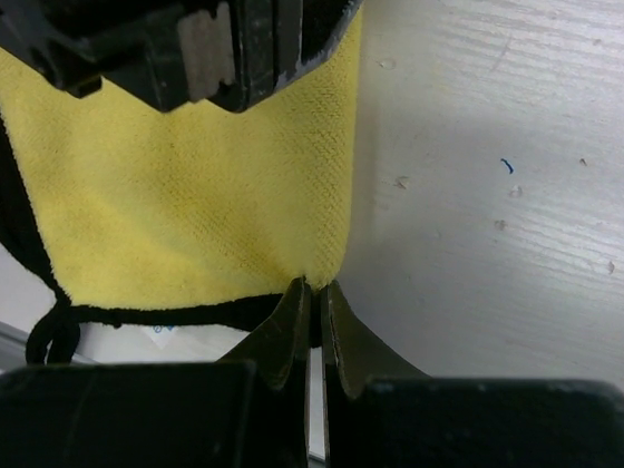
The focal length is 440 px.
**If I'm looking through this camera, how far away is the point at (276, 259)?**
15.0cm.

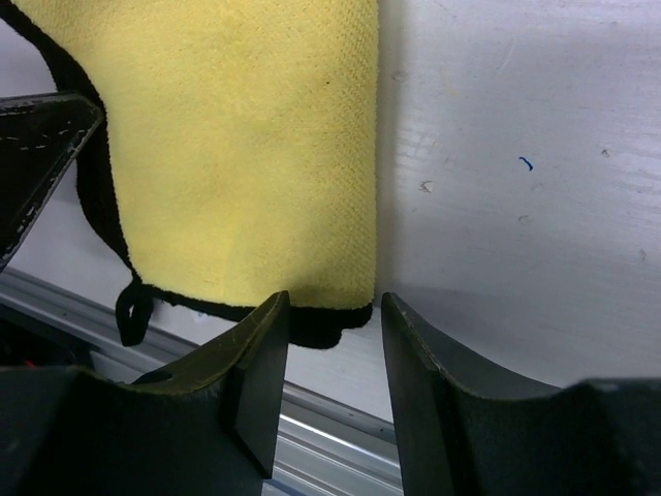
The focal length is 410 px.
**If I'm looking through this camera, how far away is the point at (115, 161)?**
17.8cm.

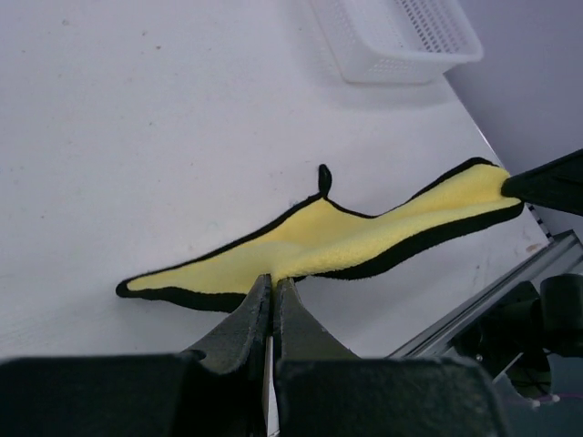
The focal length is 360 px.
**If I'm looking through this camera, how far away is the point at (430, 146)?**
61.1cm.

